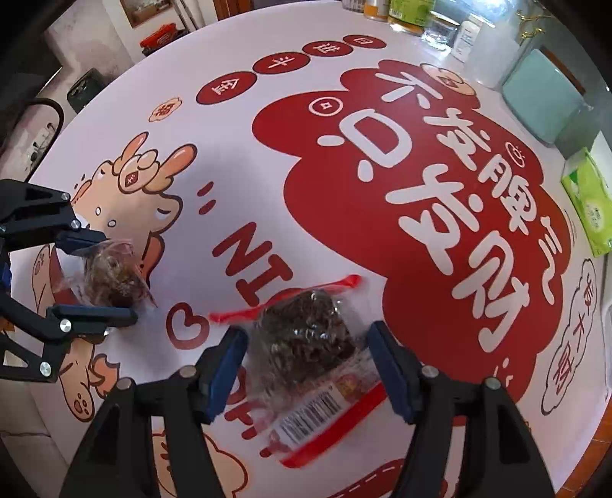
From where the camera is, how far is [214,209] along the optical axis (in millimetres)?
140

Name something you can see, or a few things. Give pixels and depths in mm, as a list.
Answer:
- dark snack packet (306,337): 106 mm

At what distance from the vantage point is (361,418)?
4.35 inches

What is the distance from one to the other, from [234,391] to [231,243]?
0.09 meters

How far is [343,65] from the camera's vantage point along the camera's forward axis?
17.9 centimetres

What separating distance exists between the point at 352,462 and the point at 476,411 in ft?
0.30

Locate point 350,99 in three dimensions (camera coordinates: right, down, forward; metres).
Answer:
(0.037, -0.142, 0.163)

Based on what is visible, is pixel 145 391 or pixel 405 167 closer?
pixel 145 391

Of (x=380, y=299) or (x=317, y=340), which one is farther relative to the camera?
(x=380, y=299)

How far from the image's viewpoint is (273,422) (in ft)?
0.36

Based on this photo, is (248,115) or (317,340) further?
(248,115)

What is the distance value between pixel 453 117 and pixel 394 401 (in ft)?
0.80

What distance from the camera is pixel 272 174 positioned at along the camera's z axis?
14.5 centimetres

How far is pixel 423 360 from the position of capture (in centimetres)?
11.8

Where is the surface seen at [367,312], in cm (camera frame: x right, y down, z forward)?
(3.4, 2.7, 12.5)

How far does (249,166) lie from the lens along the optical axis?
0.482 feet

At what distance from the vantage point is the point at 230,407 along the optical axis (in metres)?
0.11

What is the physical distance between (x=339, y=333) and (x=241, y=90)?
8.59 inches
